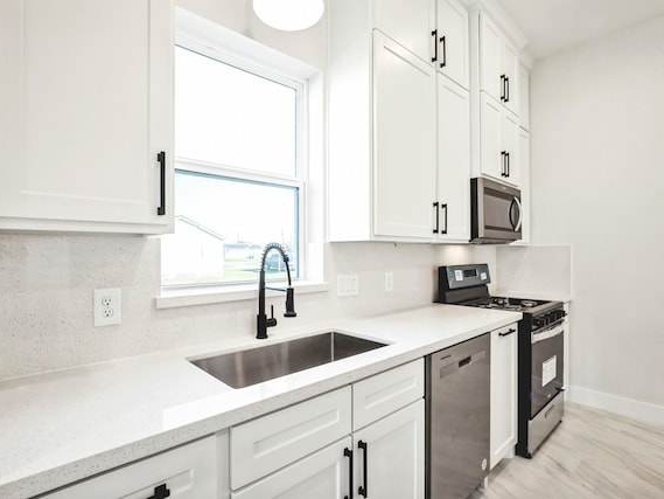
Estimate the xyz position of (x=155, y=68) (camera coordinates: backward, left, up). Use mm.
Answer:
(-1060, 512, 524)

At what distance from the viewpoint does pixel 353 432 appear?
1.19m

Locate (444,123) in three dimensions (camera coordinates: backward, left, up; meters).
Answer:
(-2.16, -0.64, 0.72)

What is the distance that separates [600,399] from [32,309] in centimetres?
364

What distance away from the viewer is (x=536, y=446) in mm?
2316

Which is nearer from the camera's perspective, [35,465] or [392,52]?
[35,465]

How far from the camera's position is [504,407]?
209 centimetres

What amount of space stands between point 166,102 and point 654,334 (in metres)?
3.40

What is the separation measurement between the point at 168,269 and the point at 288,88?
1.15 metres

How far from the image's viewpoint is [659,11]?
8.70 feet

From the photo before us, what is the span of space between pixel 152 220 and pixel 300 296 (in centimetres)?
87

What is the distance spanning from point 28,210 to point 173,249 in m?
0.67

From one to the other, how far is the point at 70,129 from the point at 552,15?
3093mm

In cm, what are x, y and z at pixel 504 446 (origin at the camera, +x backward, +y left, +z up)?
(-210, -96, -109)

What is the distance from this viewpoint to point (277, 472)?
0.98 metres

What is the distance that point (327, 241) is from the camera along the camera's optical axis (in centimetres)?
194

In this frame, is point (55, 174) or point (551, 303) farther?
point (551, 303)

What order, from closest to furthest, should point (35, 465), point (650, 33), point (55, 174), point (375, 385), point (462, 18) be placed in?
1. point (35, 465)
2. point (55, 174)
3. point (375, 385)
4. point (462, 18)
5. point (650, 33)

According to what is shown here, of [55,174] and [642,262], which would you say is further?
[642,262]

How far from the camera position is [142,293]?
130cm

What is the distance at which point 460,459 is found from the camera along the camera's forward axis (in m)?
1.69

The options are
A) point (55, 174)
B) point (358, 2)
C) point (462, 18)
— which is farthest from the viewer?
point (462, 18)

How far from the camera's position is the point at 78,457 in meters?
0.66
